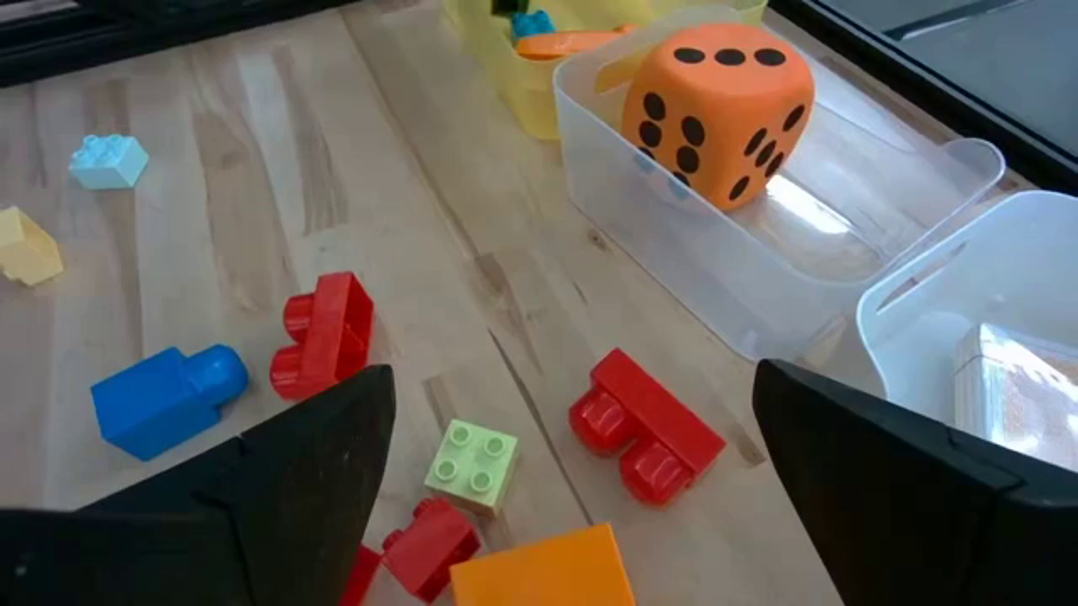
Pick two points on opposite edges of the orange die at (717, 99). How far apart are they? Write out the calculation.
Physical size ≈ 10.2 cm
Edge pixels: (653, 49), (789, 155)
Size in the image = √((789 − 653)² + (155 − 49)²) = 172 px
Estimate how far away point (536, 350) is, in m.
0.29
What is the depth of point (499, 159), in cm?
38.1
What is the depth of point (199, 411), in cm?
25.8
